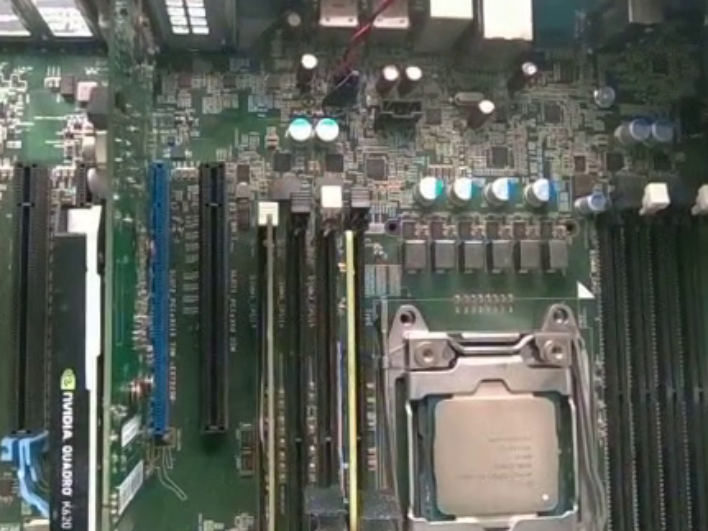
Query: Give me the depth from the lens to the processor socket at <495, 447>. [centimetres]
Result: Somewhere near 22.5 cm.
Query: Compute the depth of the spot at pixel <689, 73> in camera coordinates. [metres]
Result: About 0.258 m.
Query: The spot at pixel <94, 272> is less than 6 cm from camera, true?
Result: no
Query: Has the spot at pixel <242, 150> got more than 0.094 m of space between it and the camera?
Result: yes
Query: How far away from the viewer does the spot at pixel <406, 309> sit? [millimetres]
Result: Around 230 mm.
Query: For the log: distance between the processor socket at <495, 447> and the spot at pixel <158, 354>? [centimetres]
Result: My estimate is 11.8 cm.
